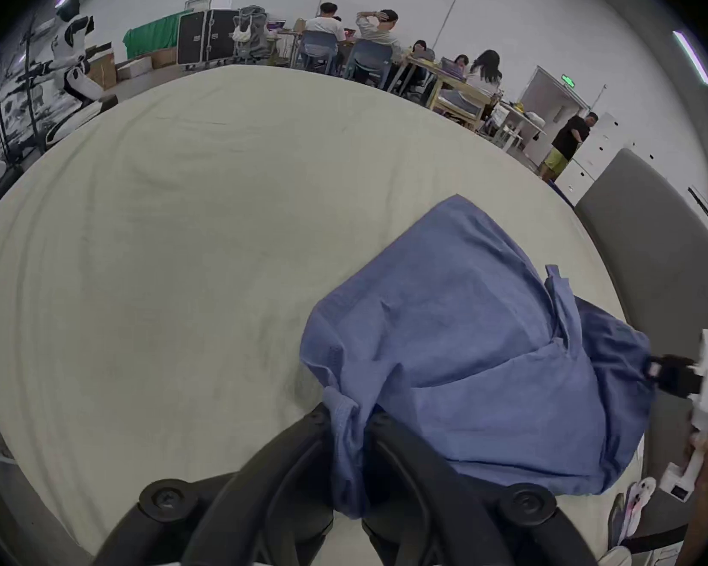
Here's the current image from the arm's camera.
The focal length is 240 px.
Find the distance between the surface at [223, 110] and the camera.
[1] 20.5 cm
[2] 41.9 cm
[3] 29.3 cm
2
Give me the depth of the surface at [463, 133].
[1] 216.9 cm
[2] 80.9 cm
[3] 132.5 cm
2
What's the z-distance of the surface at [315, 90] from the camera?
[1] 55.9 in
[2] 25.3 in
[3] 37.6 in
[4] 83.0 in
2
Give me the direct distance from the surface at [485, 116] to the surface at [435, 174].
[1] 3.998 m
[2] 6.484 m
1
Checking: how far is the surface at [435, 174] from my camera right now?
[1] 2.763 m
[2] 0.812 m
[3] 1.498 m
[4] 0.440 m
4
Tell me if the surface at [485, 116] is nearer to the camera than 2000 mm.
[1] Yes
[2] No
2
